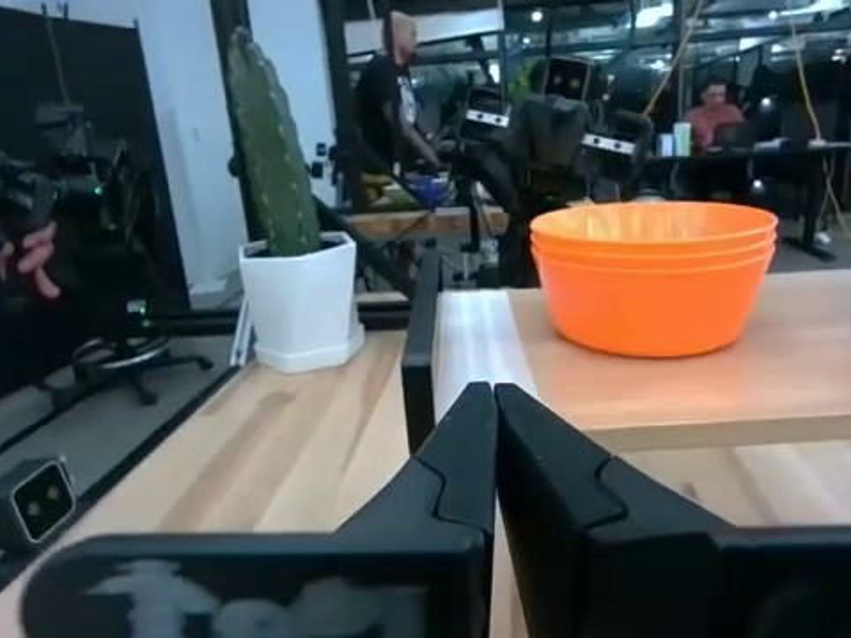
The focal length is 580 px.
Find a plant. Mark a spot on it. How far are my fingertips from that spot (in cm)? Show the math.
Where the fingertips would meet: pixel (506, 417), depth ≈ 10.9 cm
Plant: pixel (277, 174), depth ≈ 63.0 cm
Ahead = object depth - fingertip depth = 63.0 - 10.9 = 52.1 cm
Right of the fingertips ≈ -19.8 cm
Down from the fingertips ≈ -17.5 cm
Total distance = √(ahead² + right² + down²) = √(52.1² + (-19.8)² + (-17.5)²) = 58.4 cm
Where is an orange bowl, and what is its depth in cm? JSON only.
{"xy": [587, 257], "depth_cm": 26.1}
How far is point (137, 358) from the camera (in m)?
2.829
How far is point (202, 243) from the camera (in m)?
3.764
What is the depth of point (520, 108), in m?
0.544
